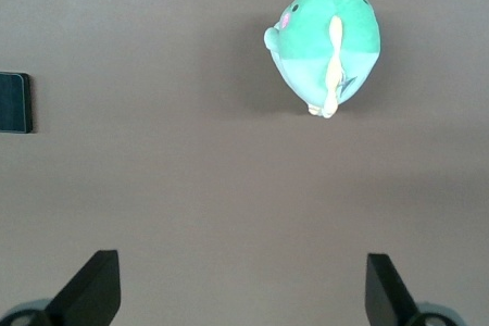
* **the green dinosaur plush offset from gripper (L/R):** 2.5 inches right.
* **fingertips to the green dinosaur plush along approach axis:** 9.7 inches.
